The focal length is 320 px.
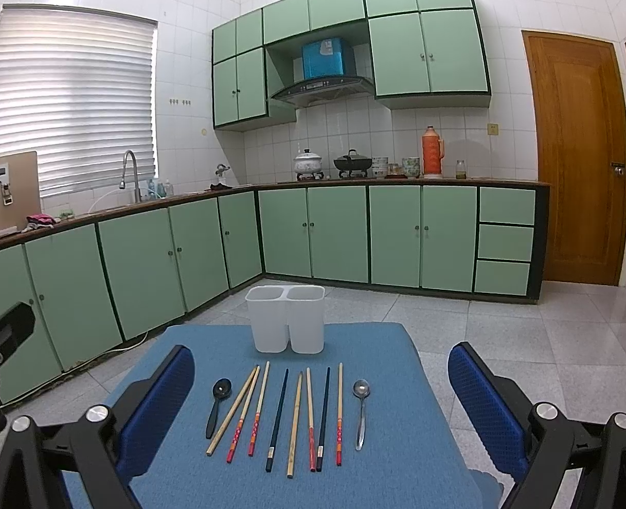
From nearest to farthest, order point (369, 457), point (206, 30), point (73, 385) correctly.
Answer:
1. point (369, 457)
2. point (73, 385)
3. point (206, 30)

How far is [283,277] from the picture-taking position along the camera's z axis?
2645 mm

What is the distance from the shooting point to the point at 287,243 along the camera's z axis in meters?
2.505

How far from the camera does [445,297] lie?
2.006 metres

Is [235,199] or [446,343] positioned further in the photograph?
[235,199]

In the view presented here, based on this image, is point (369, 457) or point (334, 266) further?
point (334, 266)

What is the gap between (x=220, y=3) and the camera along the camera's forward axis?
246.2 cm

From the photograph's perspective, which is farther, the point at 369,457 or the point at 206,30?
the point at 206,30

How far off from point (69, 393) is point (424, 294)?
223.0 cm

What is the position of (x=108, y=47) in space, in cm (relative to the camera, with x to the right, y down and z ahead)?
(-154.6, -154.3, 160.9)

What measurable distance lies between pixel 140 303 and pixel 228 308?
65.6cm

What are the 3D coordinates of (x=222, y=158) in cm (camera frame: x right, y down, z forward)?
(-87.4, -92.9, 287.9)

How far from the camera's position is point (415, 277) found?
2.064m

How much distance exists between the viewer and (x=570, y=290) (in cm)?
180.0

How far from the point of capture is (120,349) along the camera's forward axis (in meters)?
1.518

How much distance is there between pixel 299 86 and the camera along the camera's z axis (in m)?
2.180

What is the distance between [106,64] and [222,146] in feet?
4.637

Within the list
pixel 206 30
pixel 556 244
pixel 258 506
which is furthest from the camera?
pixel 206 30

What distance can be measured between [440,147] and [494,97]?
2.522ft

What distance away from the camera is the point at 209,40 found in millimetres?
2460

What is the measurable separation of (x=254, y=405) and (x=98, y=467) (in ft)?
1.521

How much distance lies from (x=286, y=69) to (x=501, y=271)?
2454 millimetres

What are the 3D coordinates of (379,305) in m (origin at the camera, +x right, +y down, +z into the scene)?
(0.435, 0.332, 2.016)
